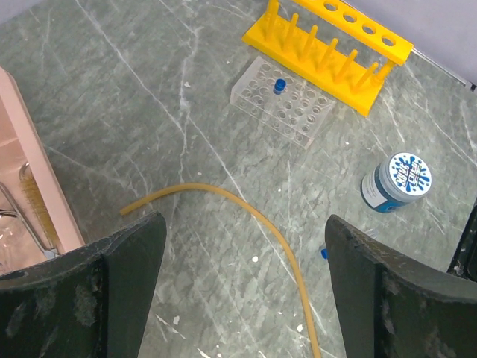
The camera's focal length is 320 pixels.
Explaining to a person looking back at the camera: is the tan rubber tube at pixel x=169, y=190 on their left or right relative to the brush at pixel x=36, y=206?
left
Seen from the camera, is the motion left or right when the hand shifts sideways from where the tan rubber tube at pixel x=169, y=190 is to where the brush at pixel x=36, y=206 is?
left
